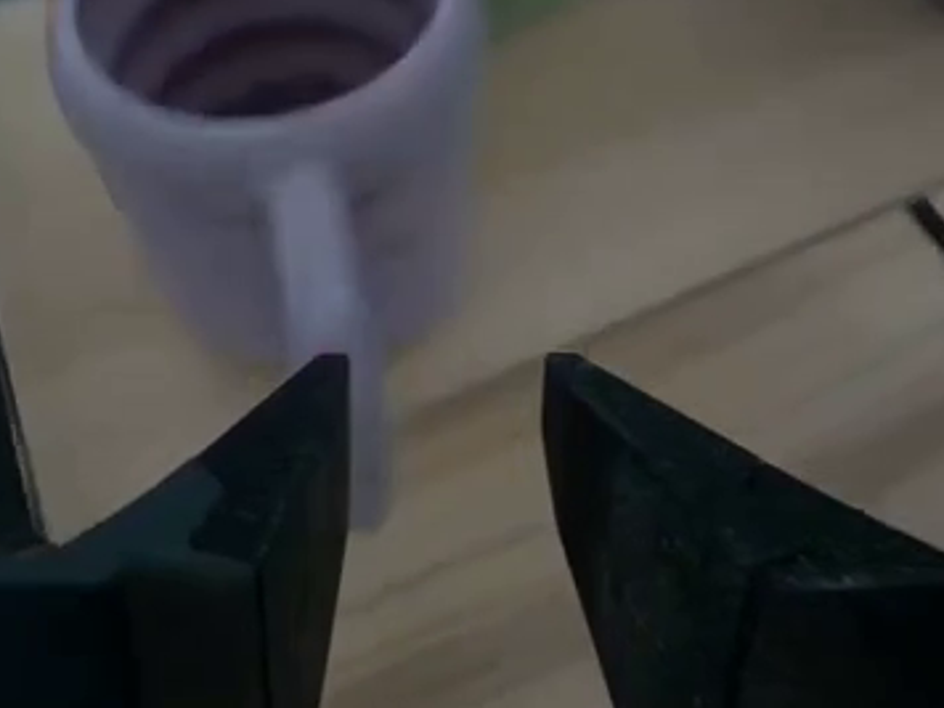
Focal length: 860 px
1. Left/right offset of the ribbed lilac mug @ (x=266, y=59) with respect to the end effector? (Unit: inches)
left by 1.5 inches
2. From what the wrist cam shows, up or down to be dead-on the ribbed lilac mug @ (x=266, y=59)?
up
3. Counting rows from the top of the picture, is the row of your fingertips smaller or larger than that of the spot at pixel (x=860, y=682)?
smaller
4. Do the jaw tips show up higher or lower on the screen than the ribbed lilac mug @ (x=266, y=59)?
lower
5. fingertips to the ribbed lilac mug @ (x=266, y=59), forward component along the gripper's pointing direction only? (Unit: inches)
about 4.2 inches
